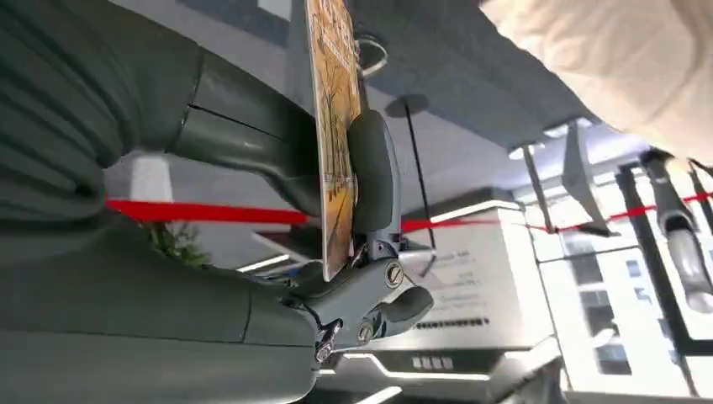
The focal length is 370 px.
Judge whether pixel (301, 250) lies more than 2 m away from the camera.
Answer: No.
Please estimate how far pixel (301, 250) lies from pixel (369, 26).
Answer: 121.3 cm.
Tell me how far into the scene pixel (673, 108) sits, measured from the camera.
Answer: 41.0 cm.
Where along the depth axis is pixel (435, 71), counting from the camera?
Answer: 210.7 cm.
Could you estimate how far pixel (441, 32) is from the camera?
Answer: 176.7 cm.
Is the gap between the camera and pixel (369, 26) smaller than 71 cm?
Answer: No.
